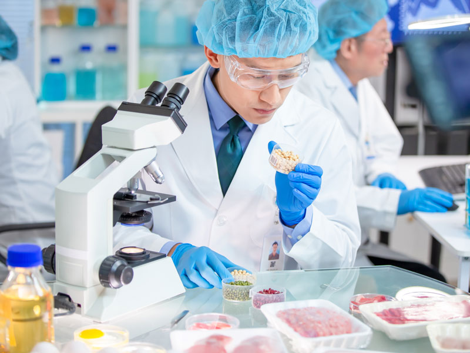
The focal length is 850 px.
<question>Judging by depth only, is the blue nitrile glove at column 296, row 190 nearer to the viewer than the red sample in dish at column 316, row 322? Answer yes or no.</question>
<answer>no</answer>
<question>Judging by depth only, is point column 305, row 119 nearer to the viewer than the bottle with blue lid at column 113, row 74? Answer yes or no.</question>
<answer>yes</answer>
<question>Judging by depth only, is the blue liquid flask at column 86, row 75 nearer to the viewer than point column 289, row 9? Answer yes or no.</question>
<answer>no</answer>
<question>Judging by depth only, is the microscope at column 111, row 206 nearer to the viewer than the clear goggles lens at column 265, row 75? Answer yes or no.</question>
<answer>yes</answer>
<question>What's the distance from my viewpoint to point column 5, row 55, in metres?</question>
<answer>Roughly 2.115 metres from the viewpoint.</answer>
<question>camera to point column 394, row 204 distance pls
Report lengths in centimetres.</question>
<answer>About 200.6 centimetres from the camera.</answer>
